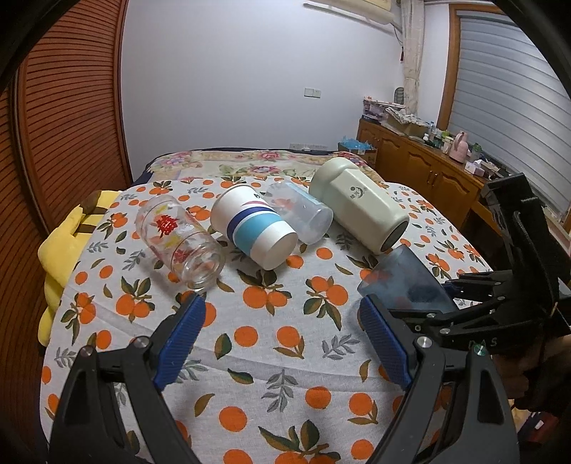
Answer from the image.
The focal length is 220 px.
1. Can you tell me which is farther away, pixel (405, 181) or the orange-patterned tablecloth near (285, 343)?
pixel (405, 181)
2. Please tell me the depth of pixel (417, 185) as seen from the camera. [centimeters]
147.1
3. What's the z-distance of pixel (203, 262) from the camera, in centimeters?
20.5
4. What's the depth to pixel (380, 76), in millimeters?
1767
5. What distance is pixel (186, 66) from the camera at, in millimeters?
1394
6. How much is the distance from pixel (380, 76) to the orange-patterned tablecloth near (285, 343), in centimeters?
268.2
